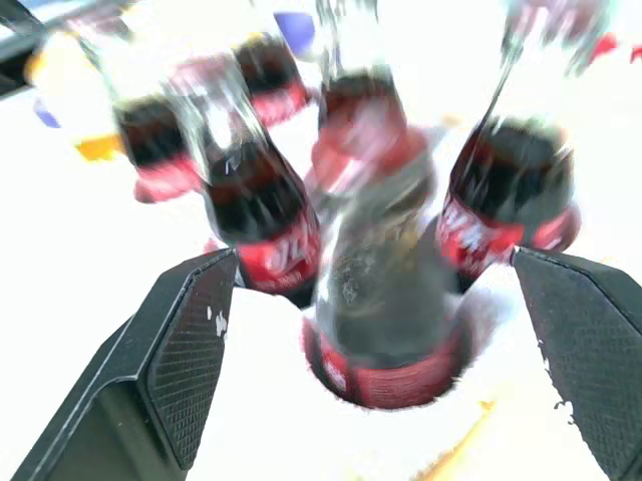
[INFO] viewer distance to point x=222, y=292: 4 inches.
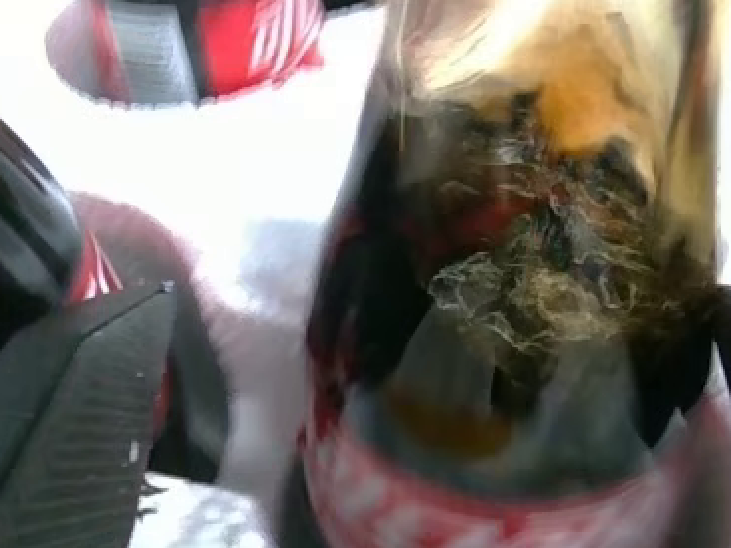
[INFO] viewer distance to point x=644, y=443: 4 inches.
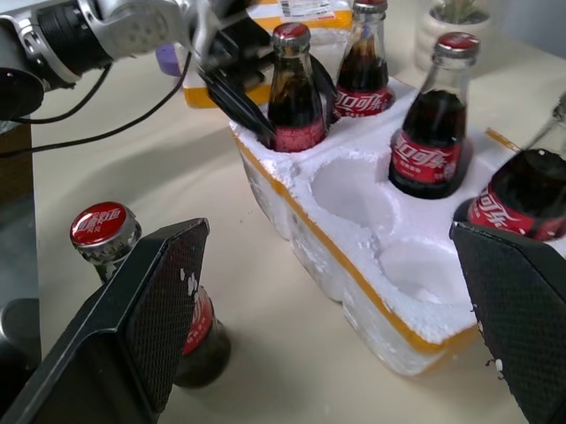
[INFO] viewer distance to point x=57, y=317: 13 inches.
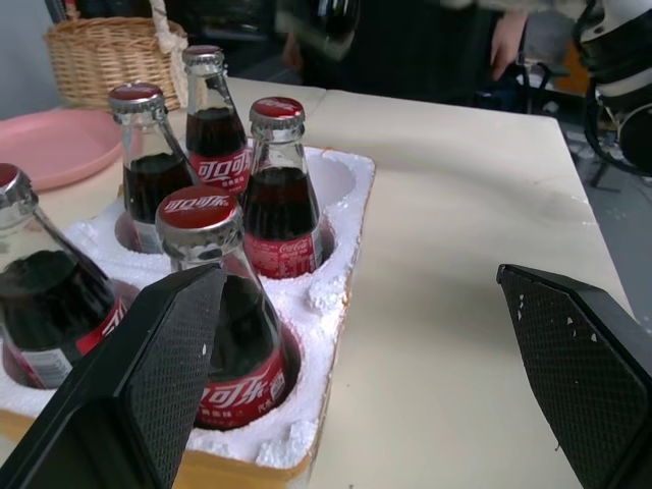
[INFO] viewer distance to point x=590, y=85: 13 inches.
